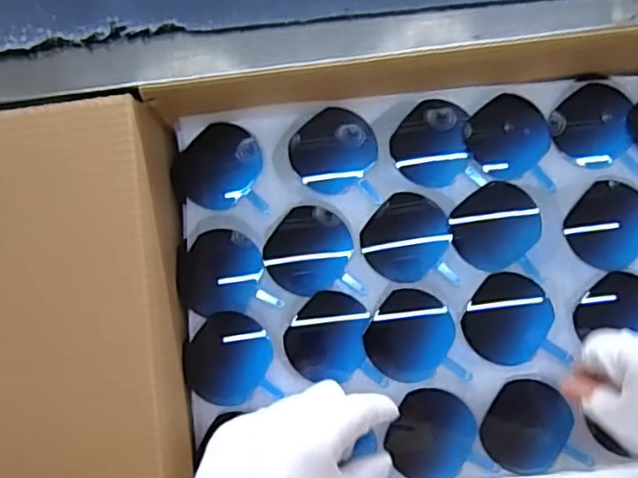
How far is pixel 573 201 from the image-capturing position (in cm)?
44.1

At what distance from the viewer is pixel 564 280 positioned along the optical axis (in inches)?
17.11

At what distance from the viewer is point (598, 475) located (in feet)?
1.358

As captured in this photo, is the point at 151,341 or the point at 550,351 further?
the point at 550,351

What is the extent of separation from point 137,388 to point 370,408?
5.55 inches

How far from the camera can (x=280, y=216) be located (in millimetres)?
448

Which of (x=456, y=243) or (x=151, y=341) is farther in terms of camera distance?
(x=456, y=243)

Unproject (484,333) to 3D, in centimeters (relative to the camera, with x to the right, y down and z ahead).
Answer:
(11.7, 6.7, 43.2)

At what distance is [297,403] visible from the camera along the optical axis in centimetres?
36.4

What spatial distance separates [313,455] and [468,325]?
157 mm

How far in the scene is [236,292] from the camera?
1.438ft

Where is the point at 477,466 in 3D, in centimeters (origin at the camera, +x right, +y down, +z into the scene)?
(10.9, 15.6, 42.2)

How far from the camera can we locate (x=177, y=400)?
409 mm

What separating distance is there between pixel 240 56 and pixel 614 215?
0.285 m

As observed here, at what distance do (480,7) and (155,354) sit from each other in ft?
1.009

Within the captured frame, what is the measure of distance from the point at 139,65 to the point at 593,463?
41.0cm

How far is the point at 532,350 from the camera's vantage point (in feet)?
1.408

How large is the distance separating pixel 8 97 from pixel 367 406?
11.89 inches

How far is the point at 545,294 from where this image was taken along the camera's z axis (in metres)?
0.432

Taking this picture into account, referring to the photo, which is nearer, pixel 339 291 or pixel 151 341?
pixel 151 341

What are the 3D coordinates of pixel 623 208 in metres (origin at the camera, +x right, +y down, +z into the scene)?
(0.219, -0.022, 0.442)
